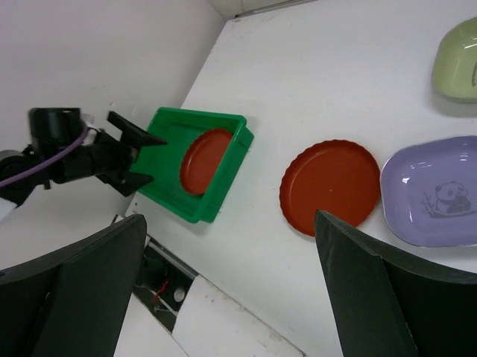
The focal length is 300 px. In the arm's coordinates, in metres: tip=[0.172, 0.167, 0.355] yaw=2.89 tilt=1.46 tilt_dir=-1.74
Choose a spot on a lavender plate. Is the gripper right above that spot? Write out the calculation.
Lavender plate: pixel (433, 193)
Spot straight below the gripper: (390, 304)
Offset right in the picture ≈ 0.091 m
Offset up in the picture ≈ 0.131 m
Picture right, in the arm's axes = (cos(yaw), sin(yaw)) = (cos(2.89), sin(2.89)) = (-0.969, 0.249)
Picture up, in the arm's axes = (-sin(yaw), cos(yaw)) = (-0.249, -0.969)
Move = offset right × picture right + offset up × picture up = 0.091 × (-0.969, 0.249) + 0.131 × (-0.249, -0.969) = (-0.121, -0.104) m
Target = tip + move = (0.172, 0.167) + (-0.121, -0.104) = (0.051, 0.063) m
Length of the move = √((-0.121)² + (-0.104)²) = 0.160 m
Lined up (within 0.02 m)? 0.160 ≥ 0.02, so no
